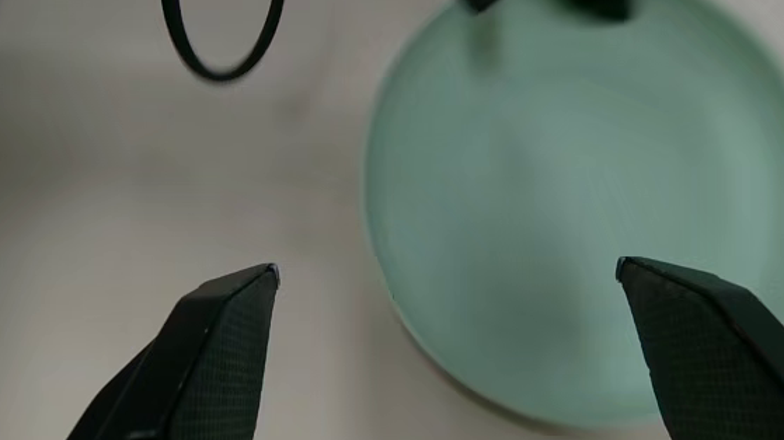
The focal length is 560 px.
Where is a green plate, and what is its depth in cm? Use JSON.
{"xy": [547, 142], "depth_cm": 24.3}
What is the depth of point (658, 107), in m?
0.241
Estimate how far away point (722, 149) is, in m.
0.236
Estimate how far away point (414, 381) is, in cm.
22.0
